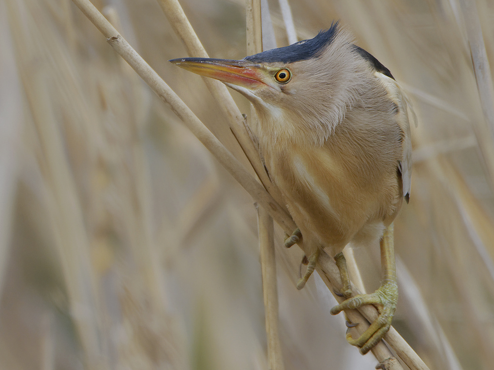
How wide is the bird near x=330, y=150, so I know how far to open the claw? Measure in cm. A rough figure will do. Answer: 8
